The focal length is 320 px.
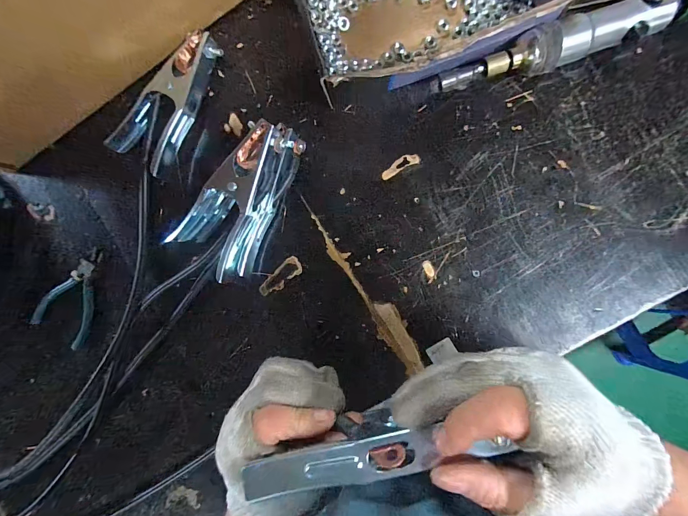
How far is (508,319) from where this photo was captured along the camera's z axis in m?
0.349

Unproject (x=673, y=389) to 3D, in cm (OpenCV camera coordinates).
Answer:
(119.0, 47.6, 115.5)

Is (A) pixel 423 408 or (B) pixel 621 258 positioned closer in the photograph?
(A) pixel 423 408

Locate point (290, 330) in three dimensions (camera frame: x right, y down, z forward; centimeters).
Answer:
(-6.3, 8.6, 37.8)

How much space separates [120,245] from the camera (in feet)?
1.296

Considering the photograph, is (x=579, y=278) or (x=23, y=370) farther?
(x=23, y=370)

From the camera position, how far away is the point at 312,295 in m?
0.386

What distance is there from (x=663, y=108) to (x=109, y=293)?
2.135 ft

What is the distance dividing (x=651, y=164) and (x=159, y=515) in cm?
69.0

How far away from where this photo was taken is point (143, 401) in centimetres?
39.5

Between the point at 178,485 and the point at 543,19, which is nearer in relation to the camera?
the point at 543,19

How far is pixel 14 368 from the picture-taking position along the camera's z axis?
41.4cm

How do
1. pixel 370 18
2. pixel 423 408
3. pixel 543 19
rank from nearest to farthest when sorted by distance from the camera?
pixel 423 408, pixel 543 19, pixel 370 18

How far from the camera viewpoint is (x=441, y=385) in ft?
0.597

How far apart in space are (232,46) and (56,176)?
0.880 feet

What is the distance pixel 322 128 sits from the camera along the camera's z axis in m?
0.369

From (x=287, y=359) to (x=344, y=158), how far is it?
229 mm

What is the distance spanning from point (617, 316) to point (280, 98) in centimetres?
44.0

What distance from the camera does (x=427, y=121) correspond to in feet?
1.172

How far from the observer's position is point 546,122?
34.4 centimetres

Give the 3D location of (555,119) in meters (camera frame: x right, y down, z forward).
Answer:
(0.228, -0.149, 0.344)

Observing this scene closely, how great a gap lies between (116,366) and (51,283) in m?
0.132

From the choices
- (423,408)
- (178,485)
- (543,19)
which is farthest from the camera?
(178,485)
